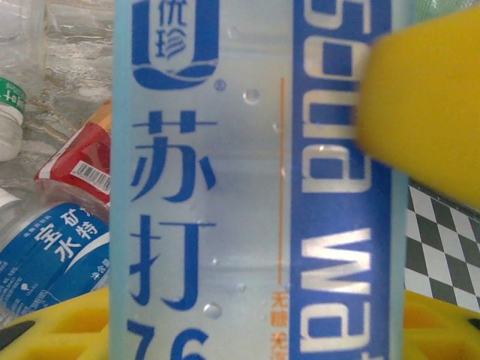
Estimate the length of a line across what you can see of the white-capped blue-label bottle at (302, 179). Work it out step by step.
Real size ≈ 4.9 cm
Opposite edges: (113, 178), (406, 181)
Size in pixels = √((406 - 113)² + (181 - 178)²) = 293 px
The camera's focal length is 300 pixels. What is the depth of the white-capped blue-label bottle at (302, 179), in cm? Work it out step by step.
Distance from the camera = focal length · real size / size in pixels = 300 · 4.9 / 293 = 5.0 cm
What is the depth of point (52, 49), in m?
0.276
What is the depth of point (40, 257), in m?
0.144
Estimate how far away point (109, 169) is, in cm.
18.9
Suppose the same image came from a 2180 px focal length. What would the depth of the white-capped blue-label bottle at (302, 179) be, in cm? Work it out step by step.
Distance from the camera = focal length · real size / size in pixels = 2180 · 4.9 / 293 = 36.5 cm
